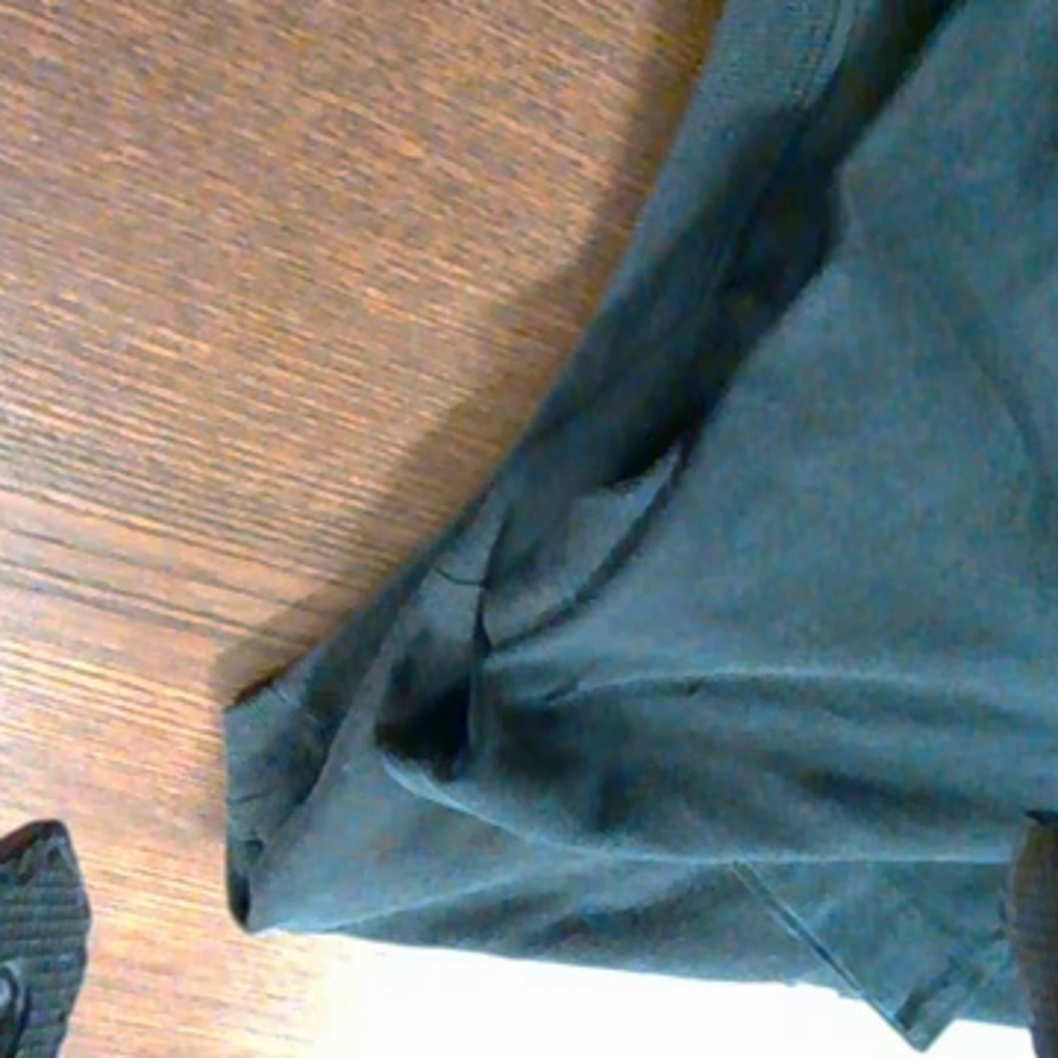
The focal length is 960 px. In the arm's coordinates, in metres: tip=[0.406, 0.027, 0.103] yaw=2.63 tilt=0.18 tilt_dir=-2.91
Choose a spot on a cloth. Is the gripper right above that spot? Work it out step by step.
Cloth: at (971, 530)
Where the gripper would land: (480, 538)
Offset right in the image ~ 0.099 m
Offset up in the image ~ 0.001 m
Image right, in the arm's axes = (cos(yaw), sin(yaw)) = (cos(2.63), sin(2.63)) = (-0.872, 0.490)
Image up, in the arm's axes = (-sin(yaw), cos(yaw)) = (-0.490, -0.872)
Move = offset right * image right + offset up * image up = 0.099 * (-0.872, 0.490) + 0.001 * (-0.490, -0.872) = (-0.087, 0.048) m
Goal = tip + move = (0.406, 0.027) + (-0.087, 0.048) = (0.319, 0.075) m
Distance to move = sqrt((-0.087)**2 + 0.048**2) = 0.099 m
Lined up (within 0.02 m)? 0.099 >= 0.02, so no
